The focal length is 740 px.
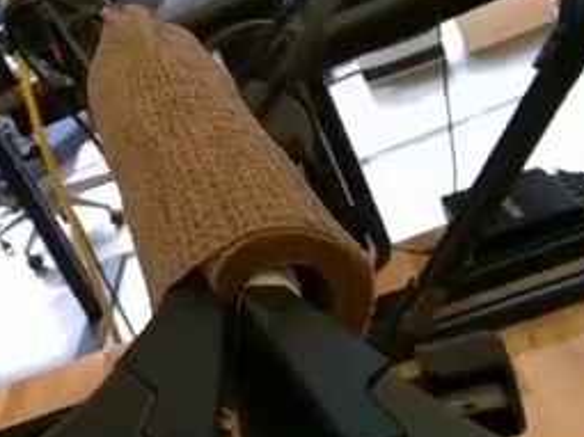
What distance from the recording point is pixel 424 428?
6.5 centimetres

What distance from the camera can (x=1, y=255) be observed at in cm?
331.8

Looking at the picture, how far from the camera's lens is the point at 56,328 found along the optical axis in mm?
2583

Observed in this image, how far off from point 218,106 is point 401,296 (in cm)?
53.7

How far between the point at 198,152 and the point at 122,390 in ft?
0.203

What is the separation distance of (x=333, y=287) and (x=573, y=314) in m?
0.593

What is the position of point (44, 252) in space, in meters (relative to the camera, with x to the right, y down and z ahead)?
(-1.063, 0.151, 3.062)

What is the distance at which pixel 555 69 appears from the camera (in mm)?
575

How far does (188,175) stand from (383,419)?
0.208 ft

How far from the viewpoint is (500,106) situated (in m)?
2.819

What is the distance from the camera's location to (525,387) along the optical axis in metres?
0.607

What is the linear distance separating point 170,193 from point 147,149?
1.7 cm

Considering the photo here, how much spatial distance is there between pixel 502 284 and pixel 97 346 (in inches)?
74.52

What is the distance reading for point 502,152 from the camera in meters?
0.606

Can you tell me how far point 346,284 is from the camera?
0.359 ft

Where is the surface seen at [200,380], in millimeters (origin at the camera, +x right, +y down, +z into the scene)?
(-9, 15, 71)

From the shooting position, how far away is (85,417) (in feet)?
0.205

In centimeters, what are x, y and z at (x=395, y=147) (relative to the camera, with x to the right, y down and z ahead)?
(36.0, -26.3, 282.8)
